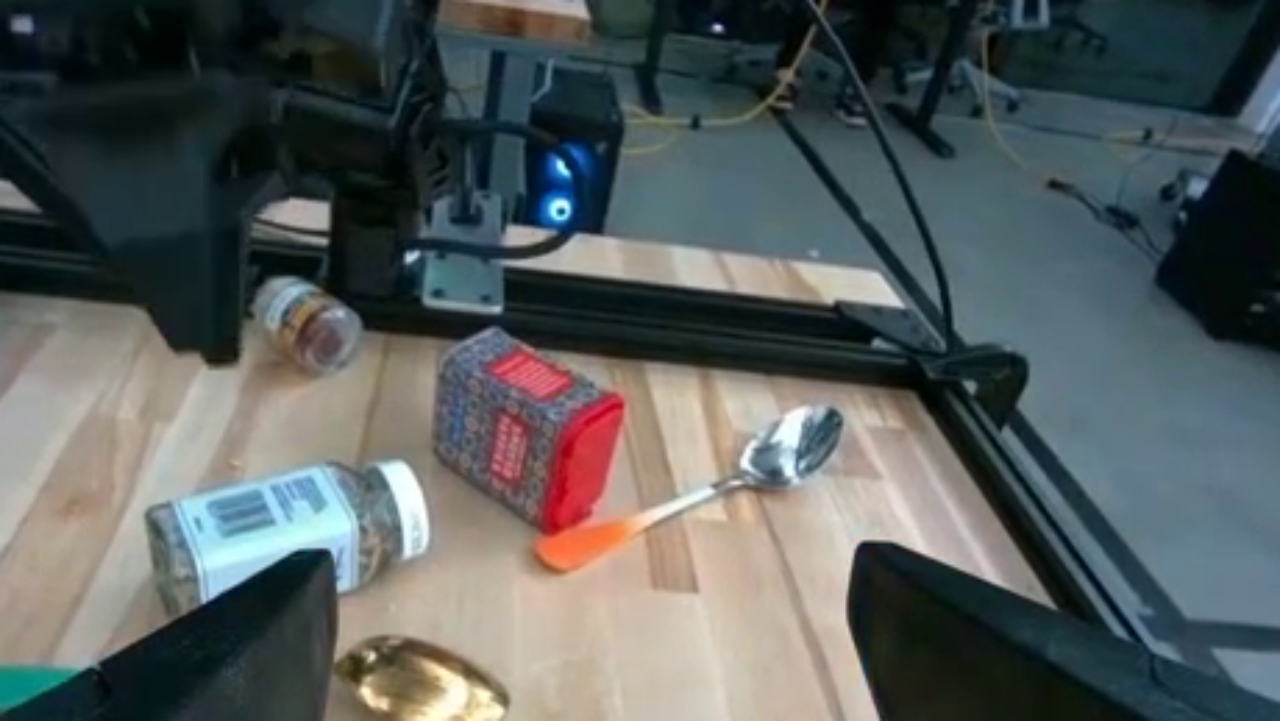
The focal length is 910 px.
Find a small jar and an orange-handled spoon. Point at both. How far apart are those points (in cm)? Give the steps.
Small jar: at (307, 321), depth ≈ 50.2 cm
Orange-handled spoon: at (791, 449), depth ≈ 48.5 cm
Gap in the image plane ≈ 27.2 cm
Depth gap = 50.2 - 48.5 = 1.7 cm
Straight-line distance = √(gap in the image plane² + depth gap²) = √(27.2² + 1.7²) = 27.3 cm
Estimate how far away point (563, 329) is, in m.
0.574
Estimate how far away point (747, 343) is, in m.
0.590
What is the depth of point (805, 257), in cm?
305.5
